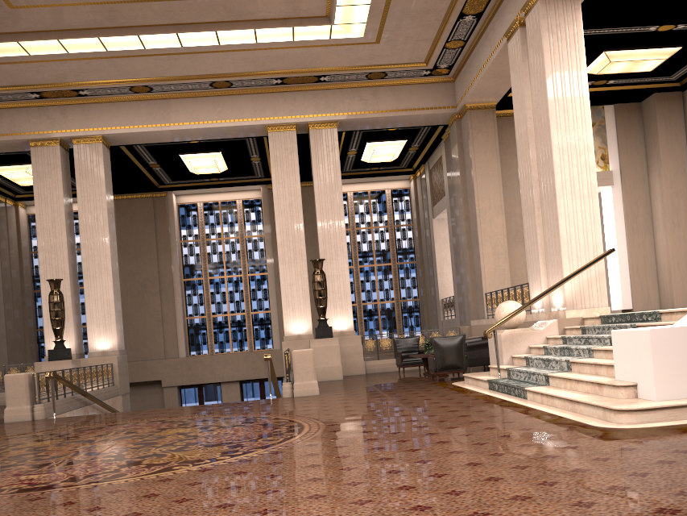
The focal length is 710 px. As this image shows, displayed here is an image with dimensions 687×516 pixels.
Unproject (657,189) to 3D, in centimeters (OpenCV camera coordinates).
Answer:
(792, -170, 1807)

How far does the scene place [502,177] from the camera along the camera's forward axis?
18.3 meters

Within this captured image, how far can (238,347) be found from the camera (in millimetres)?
24630

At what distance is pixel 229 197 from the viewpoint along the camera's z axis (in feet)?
82.5

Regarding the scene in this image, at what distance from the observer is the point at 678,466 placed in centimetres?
434

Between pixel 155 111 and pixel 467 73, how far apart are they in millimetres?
7555

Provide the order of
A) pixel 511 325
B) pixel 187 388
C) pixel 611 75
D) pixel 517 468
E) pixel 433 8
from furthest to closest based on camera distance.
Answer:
1. pixel 187 388
2. pixel 611 75
3. pixel 433 8
4. pixel 511 325
5. pixel 517 468

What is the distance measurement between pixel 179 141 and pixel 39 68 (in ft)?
12.7

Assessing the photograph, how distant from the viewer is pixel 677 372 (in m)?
6.47

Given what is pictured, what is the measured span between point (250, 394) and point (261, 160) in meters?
7.90

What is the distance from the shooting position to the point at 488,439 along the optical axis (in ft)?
19.6

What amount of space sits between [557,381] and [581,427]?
2356 mm

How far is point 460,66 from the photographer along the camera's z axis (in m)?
17.5

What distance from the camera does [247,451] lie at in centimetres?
644

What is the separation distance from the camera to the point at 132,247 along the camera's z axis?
24.2 m

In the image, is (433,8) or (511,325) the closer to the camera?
(511,325)

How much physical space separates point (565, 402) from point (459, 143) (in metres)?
11.7

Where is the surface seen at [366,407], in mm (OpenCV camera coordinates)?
(313, 2005, 9392)

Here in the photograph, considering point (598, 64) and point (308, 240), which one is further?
point (308, 240)

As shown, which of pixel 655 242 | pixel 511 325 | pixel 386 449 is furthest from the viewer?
pixel 655 242

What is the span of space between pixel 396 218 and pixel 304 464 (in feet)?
66.8

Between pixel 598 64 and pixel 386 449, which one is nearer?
pixel 386 449

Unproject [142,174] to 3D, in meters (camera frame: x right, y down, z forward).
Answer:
(-6.12, -2.52, 22.01)
